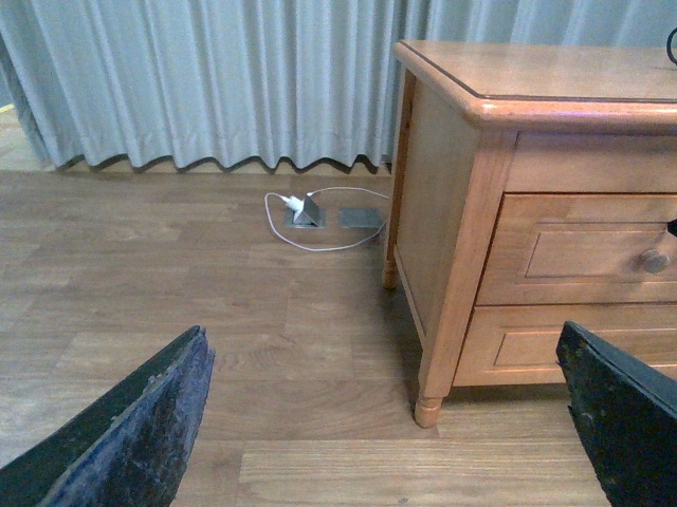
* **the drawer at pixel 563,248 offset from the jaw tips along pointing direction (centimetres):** 32.1
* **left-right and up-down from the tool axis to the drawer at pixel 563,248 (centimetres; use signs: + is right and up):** [23.5, -14.7]
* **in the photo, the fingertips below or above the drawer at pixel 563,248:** below
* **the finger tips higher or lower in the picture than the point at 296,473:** higher
